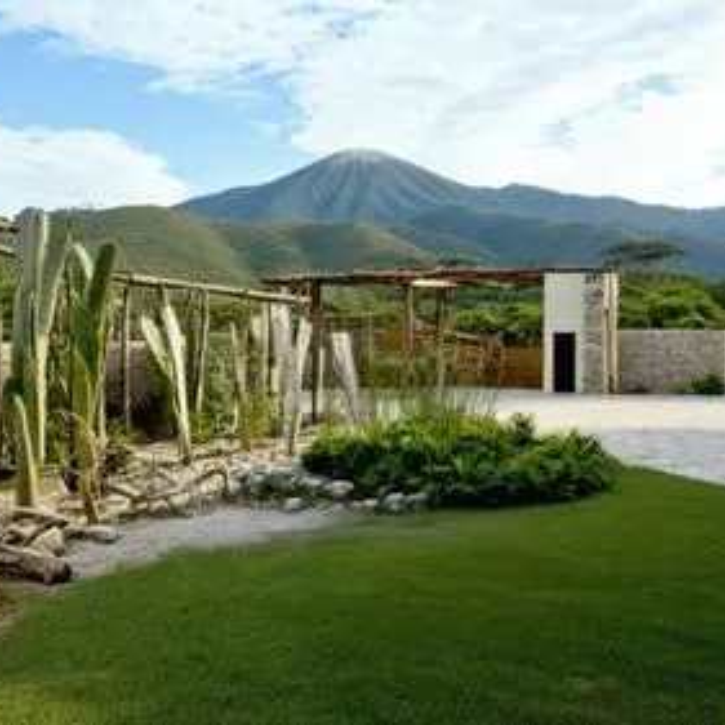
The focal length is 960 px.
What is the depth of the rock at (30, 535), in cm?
451.6
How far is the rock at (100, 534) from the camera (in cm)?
507.8
